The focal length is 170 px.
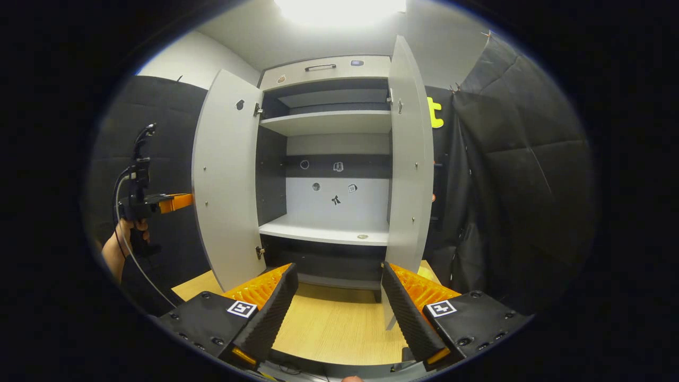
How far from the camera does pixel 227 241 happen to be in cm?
16.8

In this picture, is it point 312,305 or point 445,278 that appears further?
point 445,278

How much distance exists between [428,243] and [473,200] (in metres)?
0.16

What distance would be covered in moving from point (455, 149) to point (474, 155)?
0.06m

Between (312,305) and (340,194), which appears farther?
(340,194)

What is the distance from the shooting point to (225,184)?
0.544ft

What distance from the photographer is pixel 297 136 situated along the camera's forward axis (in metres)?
0.29

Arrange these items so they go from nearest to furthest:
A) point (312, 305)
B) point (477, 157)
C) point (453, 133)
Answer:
point (312, 305)
point (477, 157)
point (453, 133)

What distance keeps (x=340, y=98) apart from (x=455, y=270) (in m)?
0.48

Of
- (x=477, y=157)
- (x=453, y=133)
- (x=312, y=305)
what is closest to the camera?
(x=312, y=305)

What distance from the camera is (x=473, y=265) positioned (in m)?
0.26

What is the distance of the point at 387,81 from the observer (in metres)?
0.16

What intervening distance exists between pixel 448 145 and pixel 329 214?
1.071ft

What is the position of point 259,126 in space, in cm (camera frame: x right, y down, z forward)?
(-11.7, -11.2, 20.8)

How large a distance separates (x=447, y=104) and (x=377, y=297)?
1.657 ft

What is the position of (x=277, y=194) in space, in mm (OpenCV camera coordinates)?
(-109, 0, 281)

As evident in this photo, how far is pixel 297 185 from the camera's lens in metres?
0.30

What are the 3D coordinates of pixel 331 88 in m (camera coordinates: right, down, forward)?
(-0.012, -0.168, 0.193)

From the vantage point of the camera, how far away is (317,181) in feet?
0.98

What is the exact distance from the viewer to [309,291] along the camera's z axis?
231mm

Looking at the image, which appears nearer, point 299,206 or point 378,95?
point 378,95

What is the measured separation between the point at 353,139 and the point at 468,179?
0.27 m

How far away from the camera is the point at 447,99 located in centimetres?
31.3
